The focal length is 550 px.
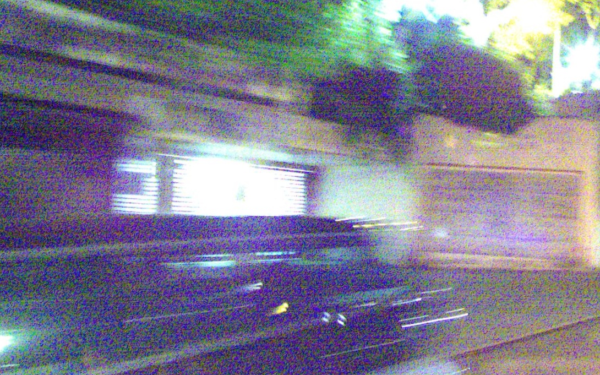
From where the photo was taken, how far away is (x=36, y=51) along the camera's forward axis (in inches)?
203

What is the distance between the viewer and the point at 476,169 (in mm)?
12002

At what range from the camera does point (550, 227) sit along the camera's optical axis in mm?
11659

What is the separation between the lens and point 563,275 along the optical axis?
1059 cm

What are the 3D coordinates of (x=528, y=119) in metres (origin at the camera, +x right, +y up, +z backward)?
(4.99, 1.42, -11.50)

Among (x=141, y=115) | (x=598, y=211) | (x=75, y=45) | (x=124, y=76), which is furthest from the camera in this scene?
(x=598, y=211)

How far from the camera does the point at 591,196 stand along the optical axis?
11437mm

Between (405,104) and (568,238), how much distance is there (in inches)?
184

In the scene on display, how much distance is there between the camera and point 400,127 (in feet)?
39.7

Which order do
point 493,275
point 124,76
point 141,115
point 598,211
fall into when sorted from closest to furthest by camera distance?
point 124,76 → point 141,115 → point 493,275 → point 598,211

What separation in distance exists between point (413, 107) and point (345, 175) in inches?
111

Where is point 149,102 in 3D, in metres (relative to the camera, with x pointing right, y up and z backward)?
(-2.17, 1.20, -8.23)

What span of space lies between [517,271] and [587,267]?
5.31 ft

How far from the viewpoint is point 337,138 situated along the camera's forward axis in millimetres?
11211

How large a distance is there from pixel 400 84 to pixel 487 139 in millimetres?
2613

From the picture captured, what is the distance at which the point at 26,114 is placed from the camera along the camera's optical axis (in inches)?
372

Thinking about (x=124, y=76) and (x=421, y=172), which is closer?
(x=124, y=76)

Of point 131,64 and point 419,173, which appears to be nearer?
point 131,64

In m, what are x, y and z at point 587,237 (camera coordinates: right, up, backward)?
(6.29, -1.05, -11.40)

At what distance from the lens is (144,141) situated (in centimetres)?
865

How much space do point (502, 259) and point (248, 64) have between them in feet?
29.1

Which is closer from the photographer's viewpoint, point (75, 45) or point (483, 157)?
point (75, 45)

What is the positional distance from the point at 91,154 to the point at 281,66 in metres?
4.04
